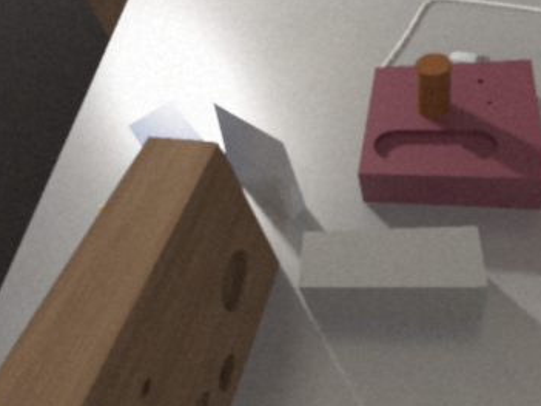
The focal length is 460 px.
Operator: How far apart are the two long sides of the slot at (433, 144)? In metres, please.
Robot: 0.03
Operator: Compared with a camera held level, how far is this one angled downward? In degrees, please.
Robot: 50
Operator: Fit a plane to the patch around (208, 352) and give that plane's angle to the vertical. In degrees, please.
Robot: 0
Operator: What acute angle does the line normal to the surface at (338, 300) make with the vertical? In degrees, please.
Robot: 90
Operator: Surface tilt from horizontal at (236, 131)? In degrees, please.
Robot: 79
